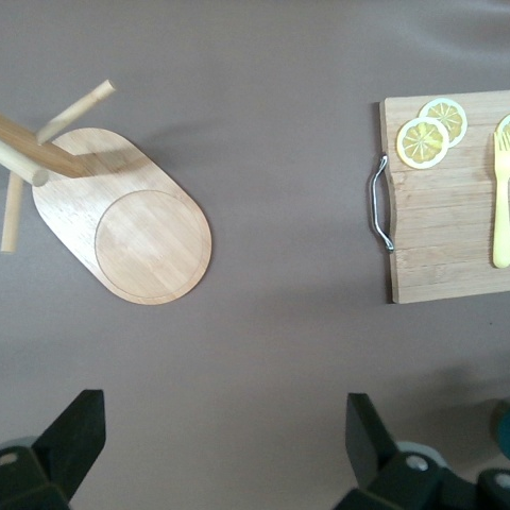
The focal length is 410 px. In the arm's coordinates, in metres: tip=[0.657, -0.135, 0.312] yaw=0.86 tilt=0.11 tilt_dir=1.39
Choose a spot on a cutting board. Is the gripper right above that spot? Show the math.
Cutting board: at (443, 202)
Spot straight below the gripper: (217, 305)
Offset right in the picture ≈ 0.265 m
Offset up in the picture ≈ 0.113 m
Picture right, in the arm's axes = (cos(yaw), sin(yaw)) = (cos(0.86), sin(0.86)) = (0.652, 0.758)
Picture up, in the arm's axes = (-sin(yaw), cos(yaw)) = (-0.758, 0.652)
Move = offset right * picture right + offset up * picture up = 0.265 * (0.652, 0.758) + 0.113 * (-0.758, 0.652) = (0.087, 0.275) m
Target = tip + move = (0.657, -0.135) + (0.087, 0.275) = (0.744, 0.140) m
Distance to move = sqrt(0.087^2 + 0.275^2) = 0.288 m
Lined up (within 0.02 m)? 0.288 >= 0.02, so no
